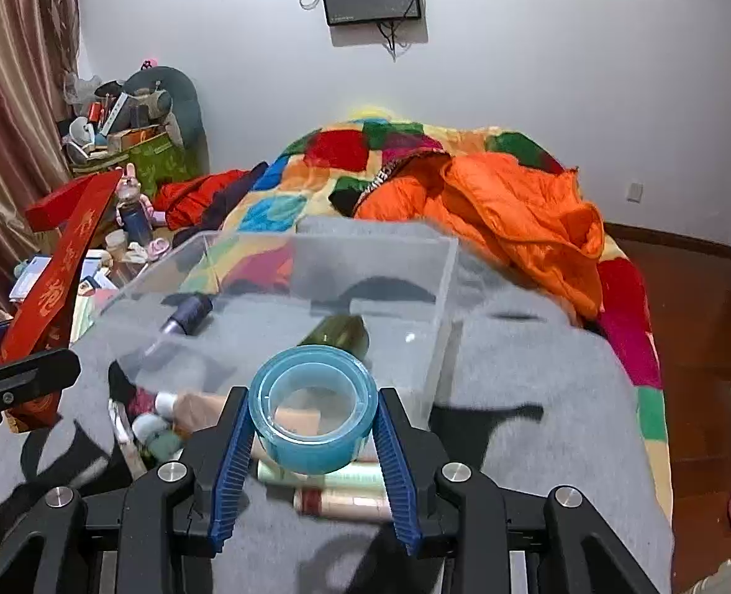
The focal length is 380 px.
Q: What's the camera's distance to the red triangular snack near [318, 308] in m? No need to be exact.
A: The camera can't see the red triangular snack from here.
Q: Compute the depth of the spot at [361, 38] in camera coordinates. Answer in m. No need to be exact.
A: 1.41 m
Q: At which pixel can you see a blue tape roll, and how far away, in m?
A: [313, 408], 0.11 m
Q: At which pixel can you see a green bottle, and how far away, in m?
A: [338, 333], 0.27 m
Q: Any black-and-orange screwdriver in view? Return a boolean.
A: false
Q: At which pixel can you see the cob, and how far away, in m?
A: I can't tell, because I don't see any cob.
